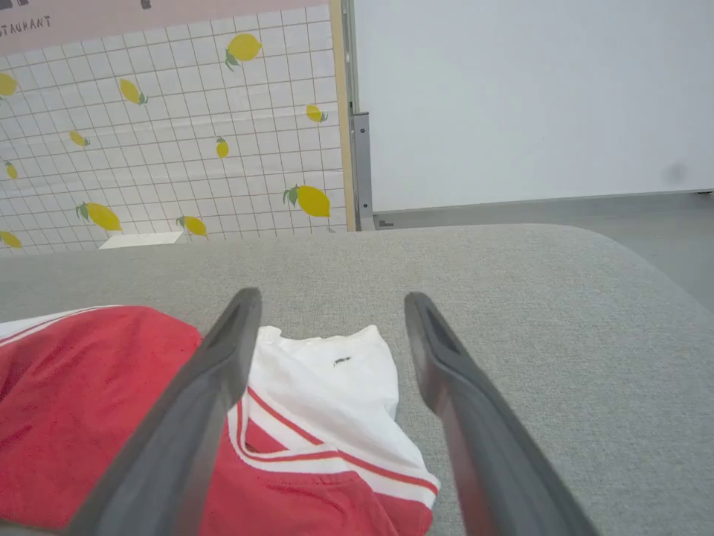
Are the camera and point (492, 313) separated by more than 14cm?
yes

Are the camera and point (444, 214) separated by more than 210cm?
no

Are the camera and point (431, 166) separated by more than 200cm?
no

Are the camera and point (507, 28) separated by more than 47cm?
yes

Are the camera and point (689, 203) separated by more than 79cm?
yes

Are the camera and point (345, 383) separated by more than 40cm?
no

